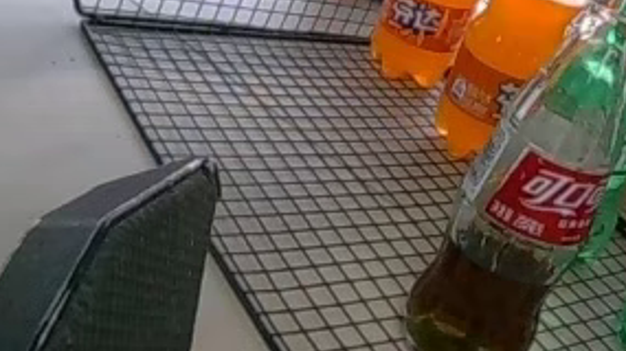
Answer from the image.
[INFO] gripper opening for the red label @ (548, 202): 0.038 metres.
